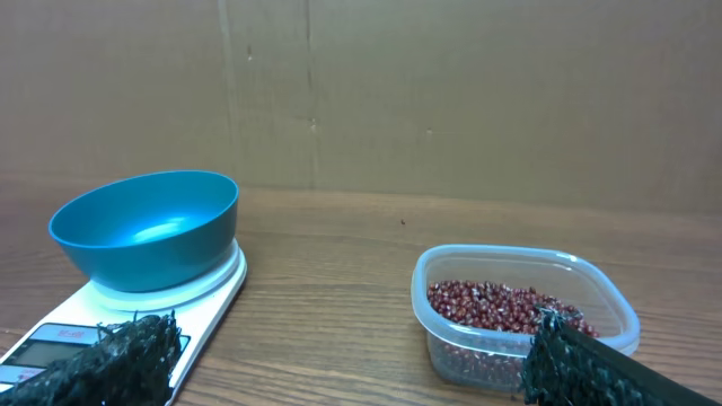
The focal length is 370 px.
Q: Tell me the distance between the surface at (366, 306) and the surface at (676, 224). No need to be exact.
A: 49 centimetres or so.
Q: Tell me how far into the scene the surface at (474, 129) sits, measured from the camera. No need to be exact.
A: It's roughly 57 centimetres from the lens.
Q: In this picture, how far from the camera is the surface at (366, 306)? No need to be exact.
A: The depth is 38 centimetres.
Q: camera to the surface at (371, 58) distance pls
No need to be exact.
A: Around 55 centimetres.
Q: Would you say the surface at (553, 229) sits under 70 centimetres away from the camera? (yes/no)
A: Yes
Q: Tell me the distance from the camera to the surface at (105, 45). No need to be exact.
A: I'd say 60 centimetres.
